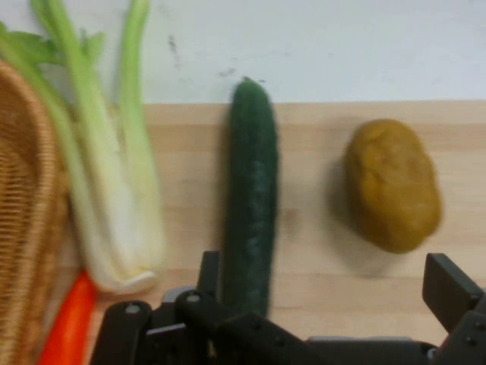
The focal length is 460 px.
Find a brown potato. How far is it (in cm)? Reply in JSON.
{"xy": [392, 185], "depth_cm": 29.2}
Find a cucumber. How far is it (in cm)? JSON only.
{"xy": [252, 198], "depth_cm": 31.4}
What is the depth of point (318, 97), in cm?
39.5
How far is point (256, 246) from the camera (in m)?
0.304
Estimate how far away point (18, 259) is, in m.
0.343
